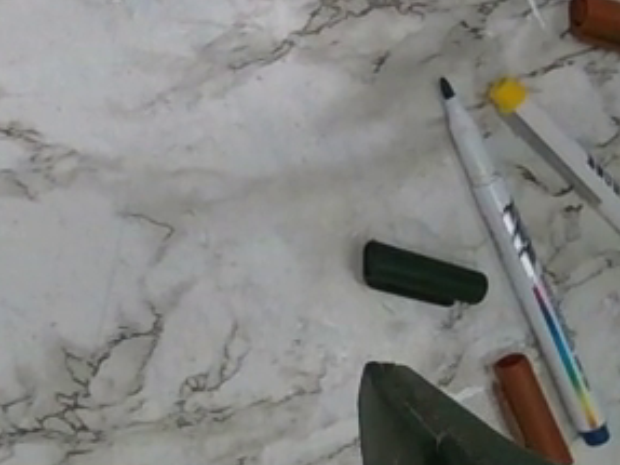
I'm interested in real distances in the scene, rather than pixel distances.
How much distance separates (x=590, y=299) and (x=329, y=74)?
0.121 meters

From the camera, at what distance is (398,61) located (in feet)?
0.977

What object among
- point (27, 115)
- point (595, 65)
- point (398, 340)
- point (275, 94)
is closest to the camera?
point (27, 115)

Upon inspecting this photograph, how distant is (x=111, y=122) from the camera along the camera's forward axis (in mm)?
266

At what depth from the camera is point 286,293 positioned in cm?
28.9

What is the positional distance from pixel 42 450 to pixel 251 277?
8.0 cm

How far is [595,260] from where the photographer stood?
330 mm

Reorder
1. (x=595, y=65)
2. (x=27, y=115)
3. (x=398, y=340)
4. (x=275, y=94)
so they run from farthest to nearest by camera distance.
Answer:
(x=595, y=65) > (x=398, y=340) > (x=275, y=94) > (x=27, y=115)

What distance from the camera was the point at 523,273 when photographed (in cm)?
31.0

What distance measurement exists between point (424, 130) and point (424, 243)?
36mm

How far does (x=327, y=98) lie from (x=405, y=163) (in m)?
0.033

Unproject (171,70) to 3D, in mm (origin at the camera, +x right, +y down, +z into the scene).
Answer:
(-41, -47, 271)

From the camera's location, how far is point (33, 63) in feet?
0.842

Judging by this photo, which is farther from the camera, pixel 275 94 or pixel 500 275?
pixel 500 275

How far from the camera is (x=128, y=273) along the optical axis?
0.270 m

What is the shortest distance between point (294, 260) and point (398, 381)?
15.8cm

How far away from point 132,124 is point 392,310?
0.332 feet

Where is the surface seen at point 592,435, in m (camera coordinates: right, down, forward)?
(0.094, 0.069, 0.325)

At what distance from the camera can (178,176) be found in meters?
0.274

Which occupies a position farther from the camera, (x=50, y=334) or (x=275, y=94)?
(x=275, y=94)

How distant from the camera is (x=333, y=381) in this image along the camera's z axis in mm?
297

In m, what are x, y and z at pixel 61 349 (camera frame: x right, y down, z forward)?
(-0.072, 0.034, 0.264)
